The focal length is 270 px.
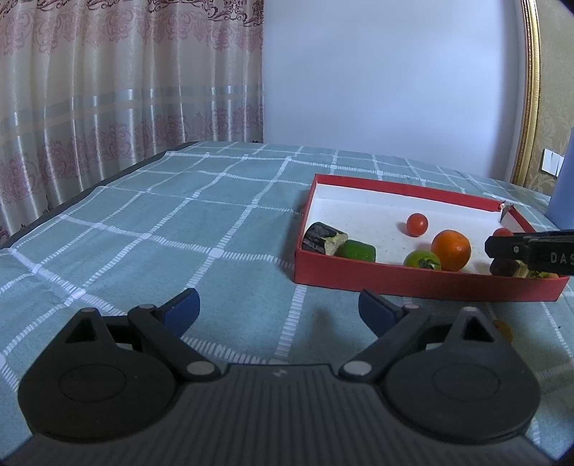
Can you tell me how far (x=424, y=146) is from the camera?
98.2 centimetres

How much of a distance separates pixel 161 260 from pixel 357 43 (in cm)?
115.8

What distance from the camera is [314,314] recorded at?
18.8cm

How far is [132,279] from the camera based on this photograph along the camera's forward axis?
0.683 feet

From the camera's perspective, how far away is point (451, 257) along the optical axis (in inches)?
8.50

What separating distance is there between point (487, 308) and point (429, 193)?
0.657 ft

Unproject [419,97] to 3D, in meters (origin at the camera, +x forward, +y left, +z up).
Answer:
(0.903, -0.578, 0.536)

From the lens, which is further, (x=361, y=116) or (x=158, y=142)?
(x=361, y=116)

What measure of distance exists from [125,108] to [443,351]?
3.145 feet

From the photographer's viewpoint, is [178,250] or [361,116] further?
[361,116]

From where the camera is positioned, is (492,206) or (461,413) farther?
(492,206)

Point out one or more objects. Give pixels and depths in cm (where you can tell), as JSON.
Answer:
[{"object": "teal checked cloth", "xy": [179, 229], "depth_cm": 28.7}, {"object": "curtain", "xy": [108, 90], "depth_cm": 65.1}, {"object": "tray", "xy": [423, 283], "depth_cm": 19.0}, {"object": "white wall", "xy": [387, 79], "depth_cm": 93.5}, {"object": "yellowish fruit", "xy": [504, 328]}]

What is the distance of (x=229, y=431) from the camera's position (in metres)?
0.040

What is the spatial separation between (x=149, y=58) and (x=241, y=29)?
0.533m

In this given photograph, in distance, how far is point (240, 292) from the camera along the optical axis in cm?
20.7

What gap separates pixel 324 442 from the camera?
38 millimetres

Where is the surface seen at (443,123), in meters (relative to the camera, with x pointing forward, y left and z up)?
(0.896, -0.679, 0.429)

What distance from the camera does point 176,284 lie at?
0.210m
